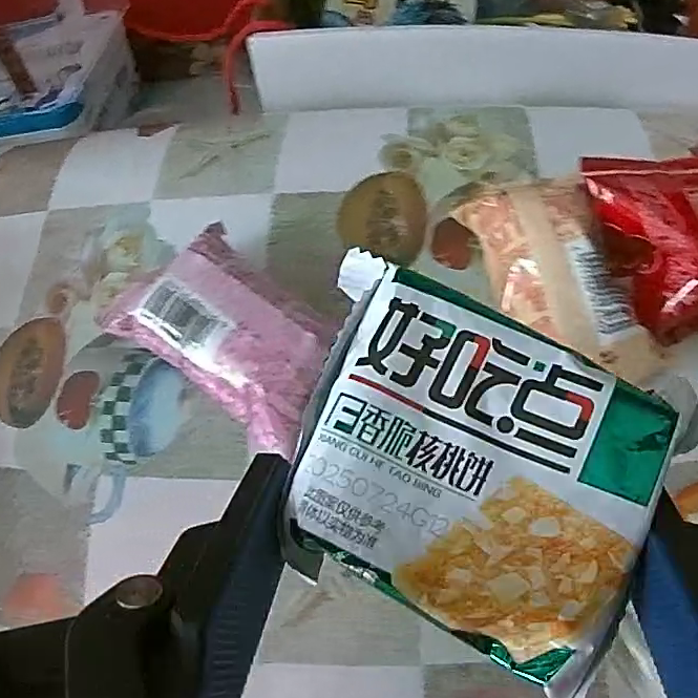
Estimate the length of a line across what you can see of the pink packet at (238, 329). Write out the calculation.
True size ≈ 4.5 cm
Endpoints: (195, 384), (273, 285)
Size in the image = √((273 − 195)² + (384 − 285)²) = 126 px
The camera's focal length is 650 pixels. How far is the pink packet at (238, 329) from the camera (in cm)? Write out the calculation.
Depth = focal length × true size / size in the image = 650 × 4.5 / 126 = 23.2 cm
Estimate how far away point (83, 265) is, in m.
0.267
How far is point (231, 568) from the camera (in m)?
0.079
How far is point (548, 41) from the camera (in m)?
0.320
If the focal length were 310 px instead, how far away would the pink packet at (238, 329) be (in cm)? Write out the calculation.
Depth = focal length × true size / size in the image = 310 × 4.5 / 126 = 11.1 cm
